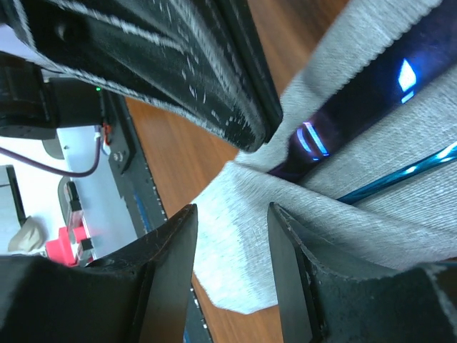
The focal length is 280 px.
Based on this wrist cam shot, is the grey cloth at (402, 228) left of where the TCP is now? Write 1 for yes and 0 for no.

0

